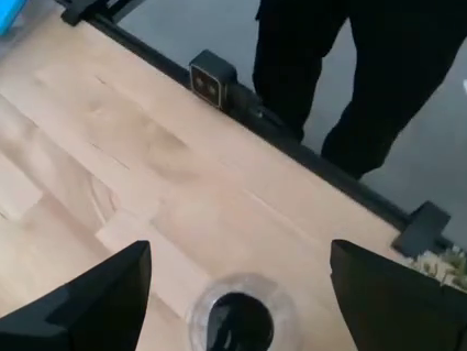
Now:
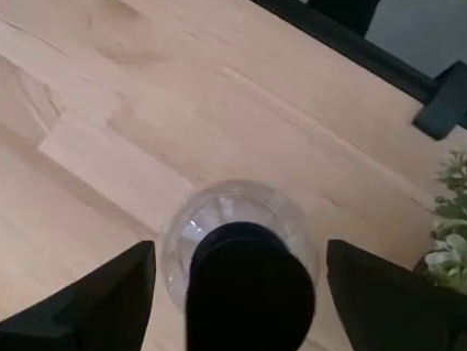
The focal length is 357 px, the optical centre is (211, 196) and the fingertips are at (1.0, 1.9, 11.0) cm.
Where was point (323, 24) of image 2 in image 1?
[327, 168]
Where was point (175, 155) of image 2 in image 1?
[198, 252]
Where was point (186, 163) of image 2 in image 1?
[206, 258]
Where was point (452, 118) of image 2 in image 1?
[423, 244]
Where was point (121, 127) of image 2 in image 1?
[160, 226]
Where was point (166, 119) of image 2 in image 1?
[195, 223]
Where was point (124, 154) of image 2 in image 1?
[159, 247]
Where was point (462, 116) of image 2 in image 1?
[431, 243]
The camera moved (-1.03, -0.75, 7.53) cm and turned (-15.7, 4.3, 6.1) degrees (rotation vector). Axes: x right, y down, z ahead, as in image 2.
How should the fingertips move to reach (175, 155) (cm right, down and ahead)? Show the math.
In image 1: (198, 252)
Lens distortion: small
Corrected for the turn = (198, 252) rotated by (15.7, -4.3, -6.1) degrees = (172, 156)
Shift in x = 172 - 175 = -3 px, too small to triangulate
Depth ≈ 27.8 cm
Right of the camera = (x - centre x) * depth / focal length = (175 - 211) * 27.8 / 357 = -2.8 cm
Down from the camera = (y - centre y) * depth / focal length = (155 - 196) * 27.8 / 357 = -3.2 cm
Offset = (right, down, depth) - fingertips = (-2.8, -3.2, 27.8) - (1.0, 1.9, 11.0) = (-3.8, -5.1, 16.8) cm
Between the fingers? no
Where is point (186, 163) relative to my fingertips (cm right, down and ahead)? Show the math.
In image 1: (206, 258)
Lens distortion: small
Corrected for the turn = (206, 258) rotated by (15.7, -4.3, -6.1) degrees = (181, 161)
Shift in x = 181 - 186 = -5 px, too small to triangulate
Depth ≈ 27.7 cm
Right of the camera = (x - centre x) * depth / focal length = (186 - 211) * 27.7 / 357 = -1.9 cm
Down from the camera = (y - centre y) * depth / focal length = (163 - 196) * 27.7 / 357 = -2.6 cm
Offset = (right, down, depth) - fingertips = (-1.9, -2.6, 27.7) - (1.0, 1.9, 11.0) = (-2.9, -4.5, 16.7) cm
Between the fingers? no
